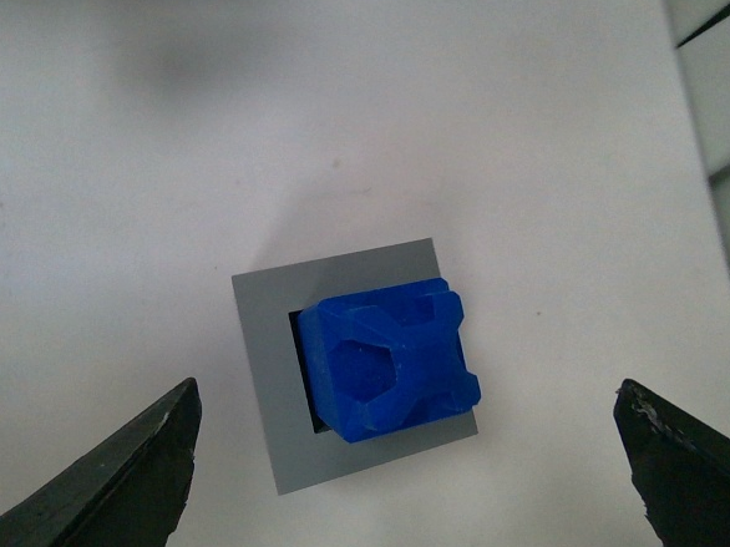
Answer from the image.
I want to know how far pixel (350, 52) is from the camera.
It's 32.5 cm away.
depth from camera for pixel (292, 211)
29.7 cm or so.
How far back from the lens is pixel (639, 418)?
9.3 cm, roughly.
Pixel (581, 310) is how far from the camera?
I'd estimate 34.1 cm.
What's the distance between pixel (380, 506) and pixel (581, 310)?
Looks like 18.6 cm.
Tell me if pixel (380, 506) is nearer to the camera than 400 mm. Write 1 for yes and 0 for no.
1
